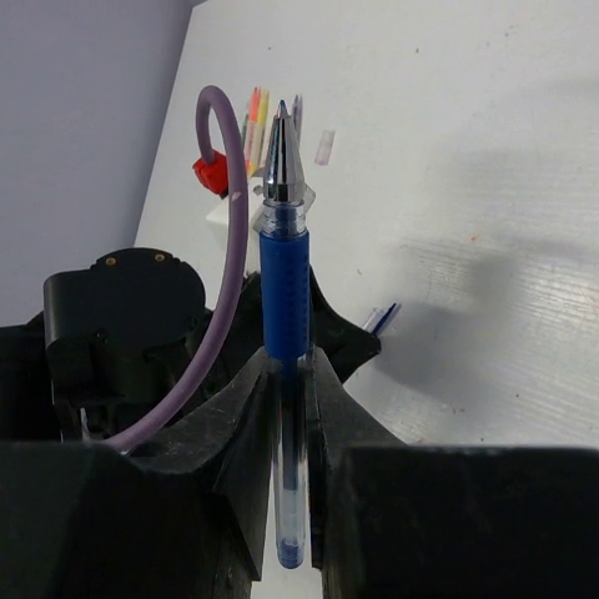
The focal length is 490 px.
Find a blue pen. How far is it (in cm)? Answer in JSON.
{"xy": [282, 236], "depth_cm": 10.0}
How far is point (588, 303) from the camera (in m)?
0.29
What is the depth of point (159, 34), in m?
0.77
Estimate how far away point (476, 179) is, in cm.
35.4
